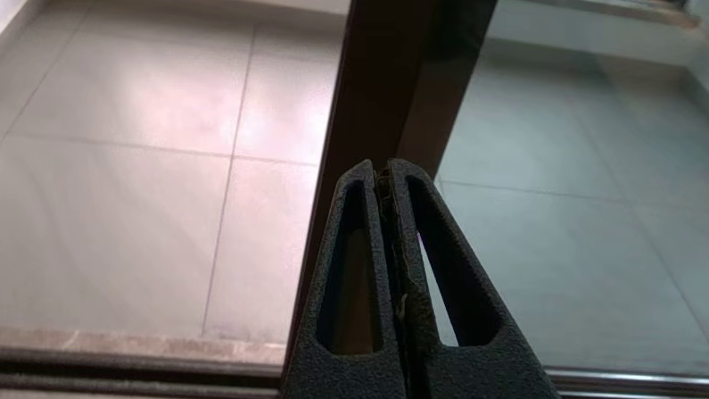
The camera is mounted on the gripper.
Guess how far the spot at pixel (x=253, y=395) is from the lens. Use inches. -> 39.7 in.
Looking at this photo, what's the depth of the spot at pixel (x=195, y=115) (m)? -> 1.447 m.
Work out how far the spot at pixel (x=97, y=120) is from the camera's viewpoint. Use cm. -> 136.3 cm.
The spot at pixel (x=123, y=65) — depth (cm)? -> 152.6 cm.
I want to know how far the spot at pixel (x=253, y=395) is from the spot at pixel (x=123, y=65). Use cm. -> 98.2 cm.
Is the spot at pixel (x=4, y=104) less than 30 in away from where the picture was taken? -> No.
